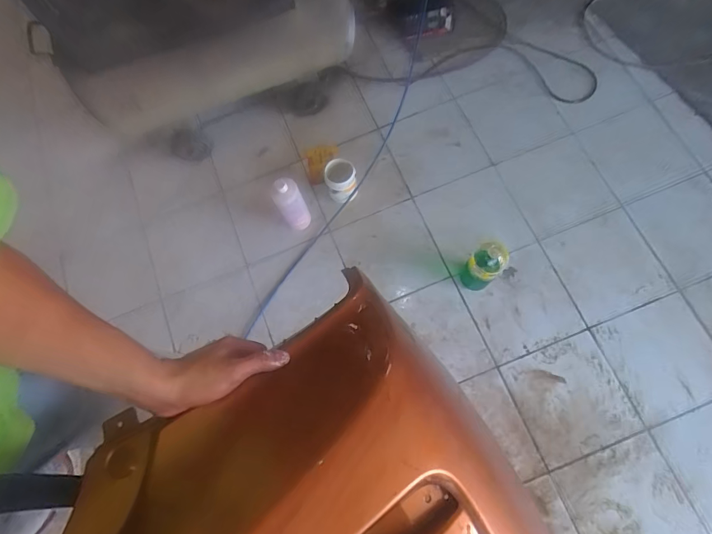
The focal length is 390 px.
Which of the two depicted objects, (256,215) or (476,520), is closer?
(476,520)

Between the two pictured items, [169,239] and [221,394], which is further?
[169,239]

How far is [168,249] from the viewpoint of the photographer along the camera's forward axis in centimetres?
136.0

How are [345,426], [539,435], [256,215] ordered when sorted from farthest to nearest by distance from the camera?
[256,215] > [539,435] > [345,426]

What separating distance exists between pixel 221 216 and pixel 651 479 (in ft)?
5.03

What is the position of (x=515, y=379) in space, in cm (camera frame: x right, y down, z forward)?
(49.0, 34.6, 120.3)

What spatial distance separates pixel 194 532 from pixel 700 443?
1438 millimetres

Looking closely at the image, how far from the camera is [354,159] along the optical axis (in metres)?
1.43

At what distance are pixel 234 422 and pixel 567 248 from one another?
130.4cm

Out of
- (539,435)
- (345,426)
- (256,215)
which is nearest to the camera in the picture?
(345,426)

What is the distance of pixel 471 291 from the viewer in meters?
1.28

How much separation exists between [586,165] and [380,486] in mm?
1424

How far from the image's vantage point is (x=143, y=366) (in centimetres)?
37.7

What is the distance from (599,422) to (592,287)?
0.43 metres

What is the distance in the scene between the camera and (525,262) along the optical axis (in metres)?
1.30

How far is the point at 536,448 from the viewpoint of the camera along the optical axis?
1.14 metres

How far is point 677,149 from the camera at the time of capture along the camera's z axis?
146.4 cm

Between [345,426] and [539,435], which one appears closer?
[345,426]

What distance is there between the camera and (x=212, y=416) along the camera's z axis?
1.300 ft

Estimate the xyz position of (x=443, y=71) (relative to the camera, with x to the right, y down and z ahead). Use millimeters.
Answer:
(341, -759, 1527)

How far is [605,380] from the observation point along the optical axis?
1202 millimetres

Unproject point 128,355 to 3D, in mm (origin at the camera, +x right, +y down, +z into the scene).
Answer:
(-216, 84, 373)

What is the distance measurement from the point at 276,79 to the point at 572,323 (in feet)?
3.93
